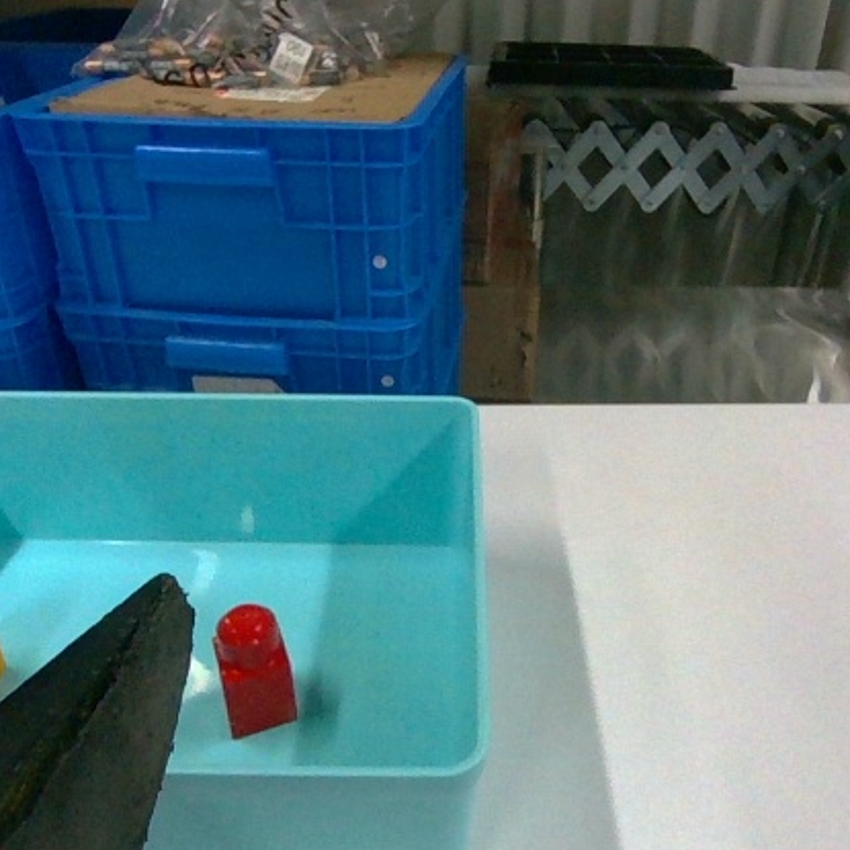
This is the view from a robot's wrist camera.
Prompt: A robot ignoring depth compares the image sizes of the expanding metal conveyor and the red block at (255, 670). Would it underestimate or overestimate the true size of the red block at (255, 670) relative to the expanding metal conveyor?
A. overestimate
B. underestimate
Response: A

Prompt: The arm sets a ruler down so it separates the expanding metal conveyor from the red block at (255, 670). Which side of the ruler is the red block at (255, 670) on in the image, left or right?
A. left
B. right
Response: A

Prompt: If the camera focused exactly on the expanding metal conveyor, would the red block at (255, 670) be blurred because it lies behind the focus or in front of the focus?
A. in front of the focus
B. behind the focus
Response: A

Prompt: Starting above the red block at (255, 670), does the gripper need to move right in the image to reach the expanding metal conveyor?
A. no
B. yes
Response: B

